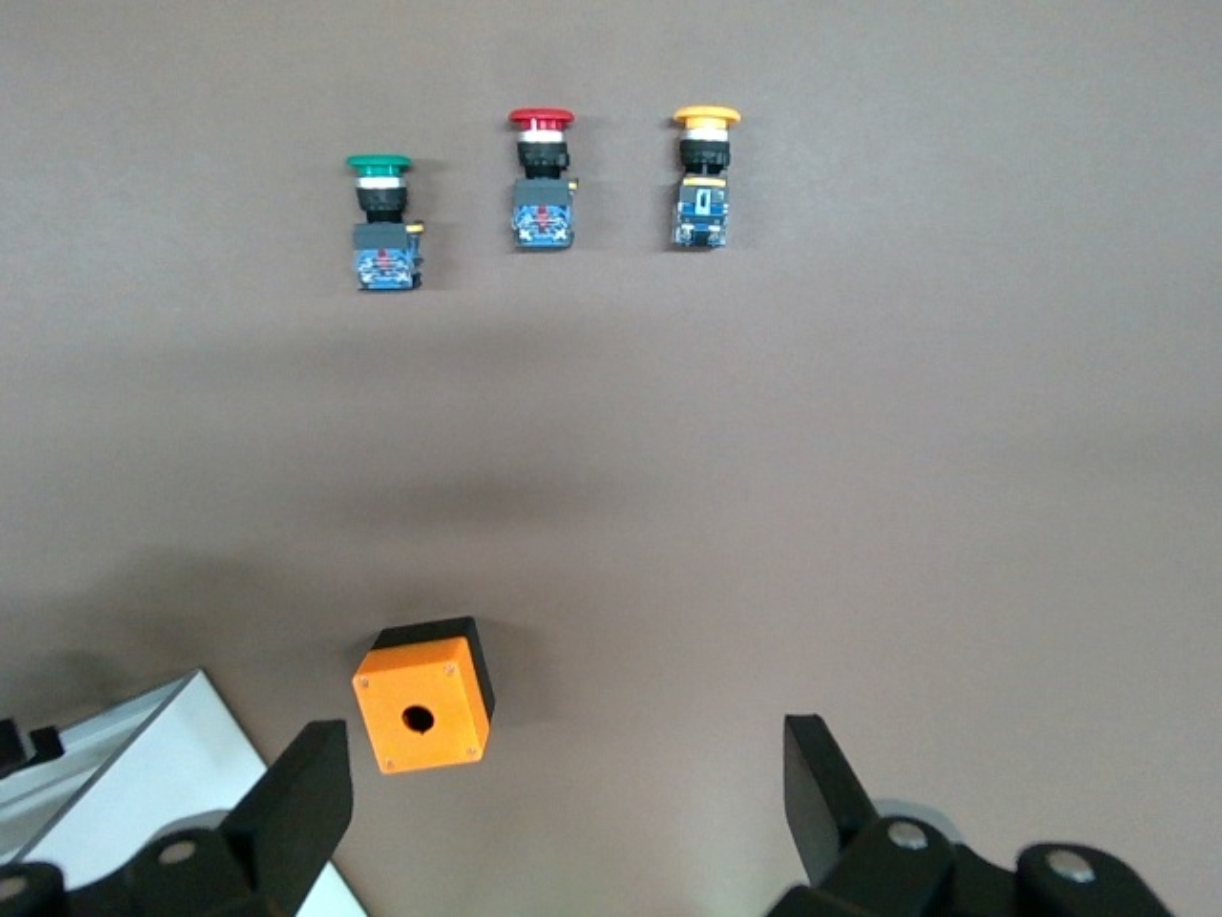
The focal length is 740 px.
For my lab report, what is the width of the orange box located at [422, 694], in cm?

~8.8 centimeters.

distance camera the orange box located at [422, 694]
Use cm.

~48.6 centimeters.

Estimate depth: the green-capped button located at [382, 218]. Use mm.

~439 millimeters.

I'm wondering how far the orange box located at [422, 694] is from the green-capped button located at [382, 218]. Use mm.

~302 millimeters.

